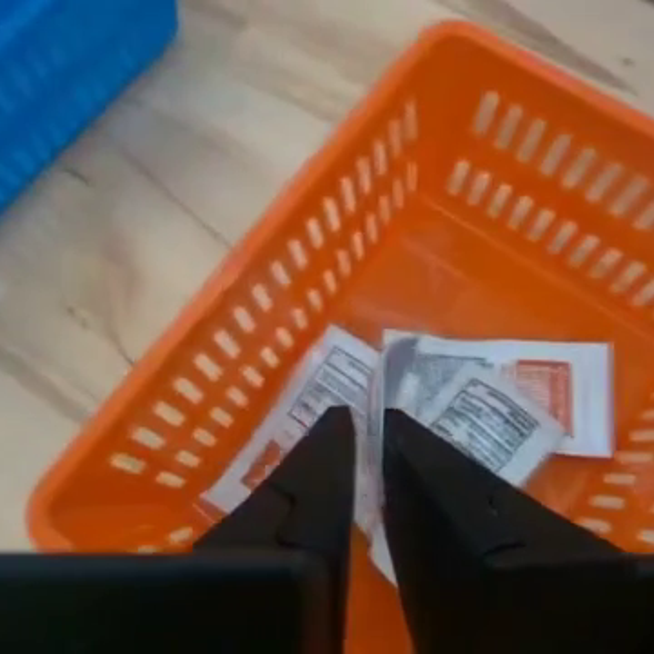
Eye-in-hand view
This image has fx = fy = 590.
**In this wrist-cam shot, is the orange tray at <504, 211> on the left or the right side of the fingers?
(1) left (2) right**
(2)

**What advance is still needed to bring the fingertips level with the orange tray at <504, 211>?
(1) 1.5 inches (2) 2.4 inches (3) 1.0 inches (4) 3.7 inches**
(4)

